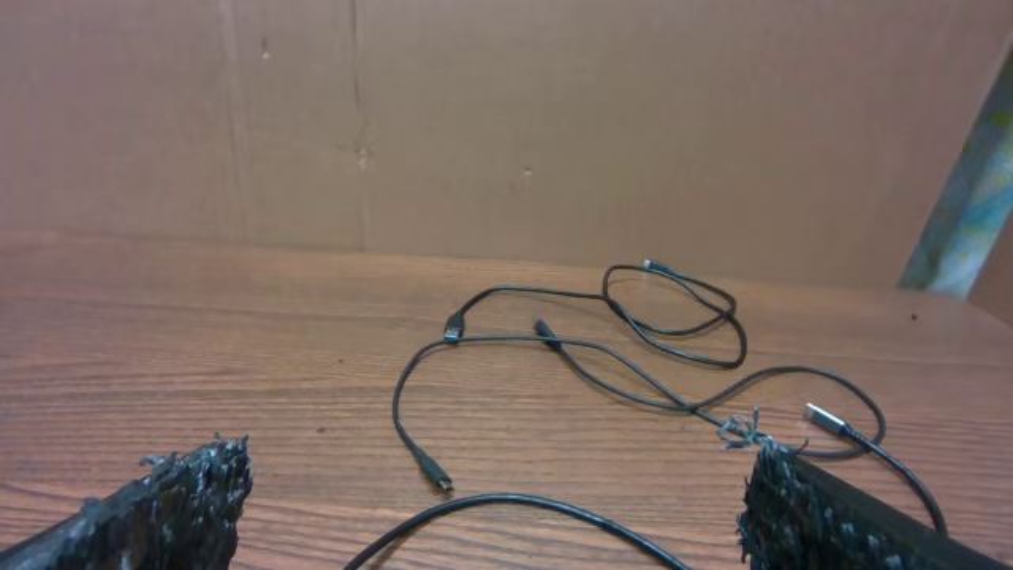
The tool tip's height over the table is 18 cm.
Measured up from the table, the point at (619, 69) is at 23 cm.
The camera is 25 cm above the table.
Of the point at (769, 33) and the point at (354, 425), the point at (769, 33) is higher.
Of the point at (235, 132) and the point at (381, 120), the point at (235, 132) is lower.
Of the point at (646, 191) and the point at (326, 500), the point at (646, 191) is higher.
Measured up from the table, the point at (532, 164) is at 12 cm.
